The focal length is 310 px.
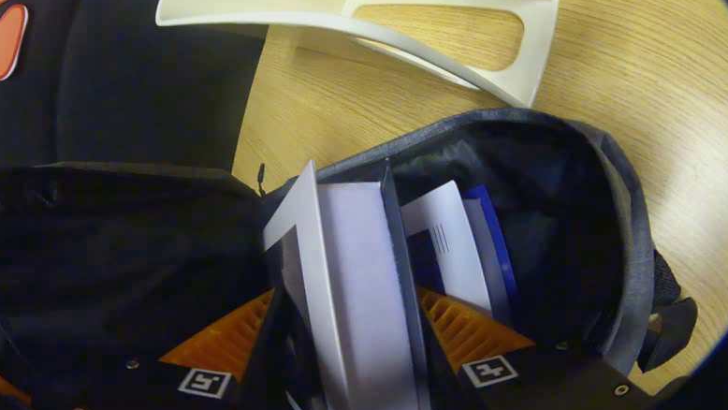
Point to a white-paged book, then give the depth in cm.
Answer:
(364, 316), 9.2 cm

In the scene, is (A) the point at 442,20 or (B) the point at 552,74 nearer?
(B) the point at 552,74

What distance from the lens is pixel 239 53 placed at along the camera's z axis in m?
0.426

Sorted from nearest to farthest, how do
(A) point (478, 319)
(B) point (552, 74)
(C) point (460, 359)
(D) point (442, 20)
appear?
(C) point (460, 359)
(A) point (478, 319)
(B) point (552, 74)
(D) point (442, 20)

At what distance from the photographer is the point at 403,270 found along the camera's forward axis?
10.3cm

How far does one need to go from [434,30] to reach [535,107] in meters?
0.103

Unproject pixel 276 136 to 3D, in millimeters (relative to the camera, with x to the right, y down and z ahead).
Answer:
(-122, -109, 398)

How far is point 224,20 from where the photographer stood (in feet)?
0.306

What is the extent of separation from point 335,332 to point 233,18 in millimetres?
137

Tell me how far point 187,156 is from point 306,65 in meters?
0.325

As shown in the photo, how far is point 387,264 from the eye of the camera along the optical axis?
0.344ft

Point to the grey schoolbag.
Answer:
[607,205]

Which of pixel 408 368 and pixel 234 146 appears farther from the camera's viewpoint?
pixel 234 146

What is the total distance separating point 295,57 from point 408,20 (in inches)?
7.90

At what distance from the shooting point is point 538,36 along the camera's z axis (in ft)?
0.429

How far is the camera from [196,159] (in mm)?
504

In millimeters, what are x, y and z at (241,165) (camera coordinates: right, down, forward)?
(-218, -78, 500)

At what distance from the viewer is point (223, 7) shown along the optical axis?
17.4cm

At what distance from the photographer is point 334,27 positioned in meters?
0.067
